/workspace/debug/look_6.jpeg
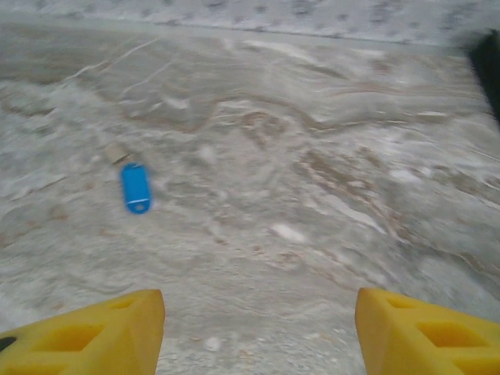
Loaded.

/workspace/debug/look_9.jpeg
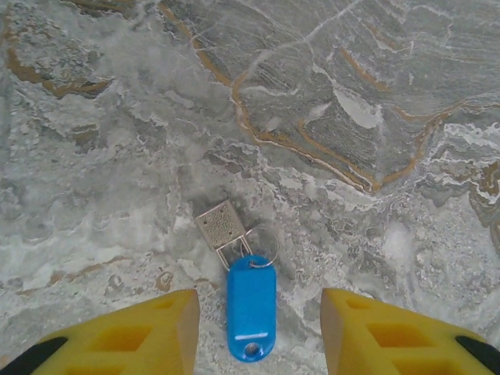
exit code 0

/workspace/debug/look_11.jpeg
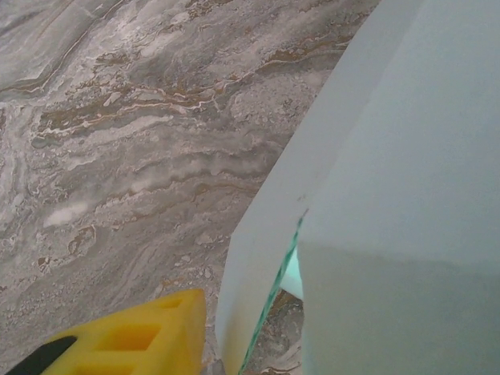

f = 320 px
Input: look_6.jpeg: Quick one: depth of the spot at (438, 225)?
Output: approximately 329 mm
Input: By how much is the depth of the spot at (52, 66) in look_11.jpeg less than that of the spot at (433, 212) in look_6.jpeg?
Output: 56 mm
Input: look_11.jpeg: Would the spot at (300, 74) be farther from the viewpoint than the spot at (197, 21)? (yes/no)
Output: no
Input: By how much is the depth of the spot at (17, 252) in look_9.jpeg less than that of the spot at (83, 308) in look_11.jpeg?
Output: 58 mm
